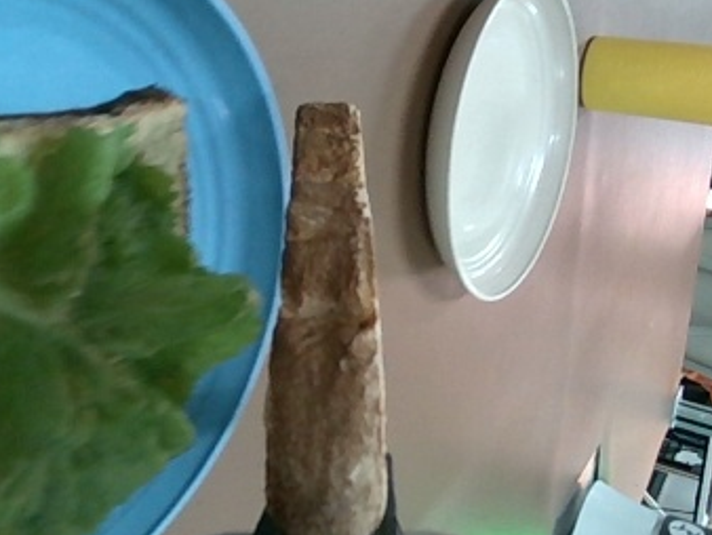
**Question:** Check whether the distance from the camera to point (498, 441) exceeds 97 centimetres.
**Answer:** no

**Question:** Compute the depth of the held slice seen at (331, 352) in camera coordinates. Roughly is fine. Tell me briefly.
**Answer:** It's about 13 centimetres away.

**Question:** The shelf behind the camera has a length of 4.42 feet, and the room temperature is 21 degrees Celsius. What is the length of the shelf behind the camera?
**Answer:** The shelf behind the camera is 4.42 feet long.

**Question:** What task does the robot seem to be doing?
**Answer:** Assembling a sandwich

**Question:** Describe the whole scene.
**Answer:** A gripper holds a browned slice, seen edge-on, over a pale table. On one side is a blue plate with leafy greens on a piece of bread, and on the other are an empty white dish and a yellow cylindrical object. Part of a cluttered room shows in the background.

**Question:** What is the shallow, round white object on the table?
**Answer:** An empty white plate or dish

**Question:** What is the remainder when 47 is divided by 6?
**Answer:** The remainder when 47 is divided by 6 is 5.

